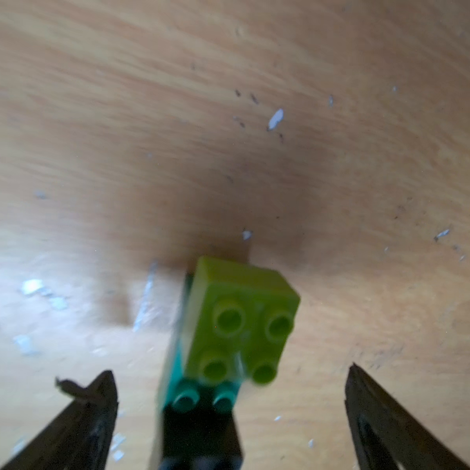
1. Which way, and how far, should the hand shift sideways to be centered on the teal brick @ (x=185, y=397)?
1.6 centimetres to the left.
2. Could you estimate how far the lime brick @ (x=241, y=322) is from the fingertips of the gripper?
3.5 centimetres.
